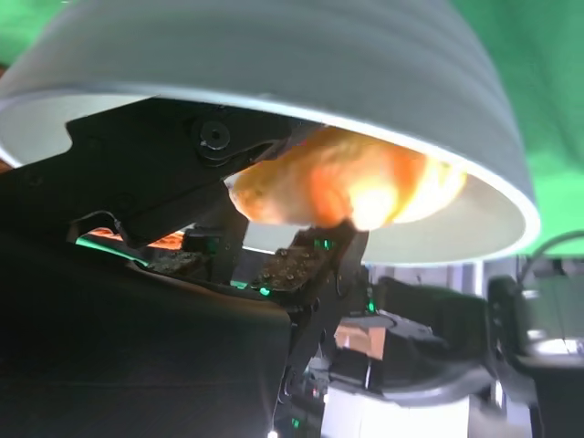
Query: quick q: point (x=297, y=42) farther from cam than point (x=359, y=391)?
Options: Yes | No
Result: No
Query: quick q: point (x=423, y=300) farther from cam than point (x=563, y=203)?
Options: No | Yes
Result: No
Query: quick q: point (x=99, y=173) farther from cam than point (x=558, y=197)?
Options: Yes | No
Result: No
Query: If I'm looking through this camera, how far away is point (x=266, y=63)? No need to be exact.
Result: 0.06 m
Query: Measure point (x=359, y=391) to point (x=297, y=42), straight line.
Options: 0.72 m | 0.27 m | 1.18 m | 0.44 m
Result: 0.27 m
Query: If I drew a straight line from point (x=558, y=197) to point (x=423, y=300), how long would it be?
Options: 0.31 m | 0.17 m | 0.10 m | 0.05 m
Result: 0.17 m
